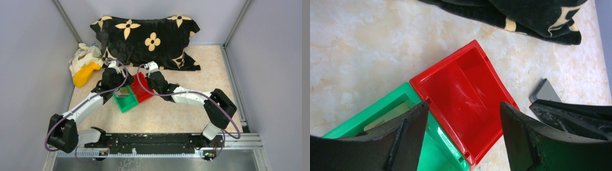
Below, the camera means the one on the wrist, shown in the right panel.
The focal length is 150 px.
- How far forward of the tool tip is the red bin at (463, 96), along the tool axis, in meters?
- 0.093 m.
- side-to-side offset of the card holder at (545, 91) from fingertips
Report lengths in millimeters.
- 204 mm to the right.
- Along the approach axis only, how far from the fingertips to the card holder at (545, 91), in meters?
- 0.154 m.
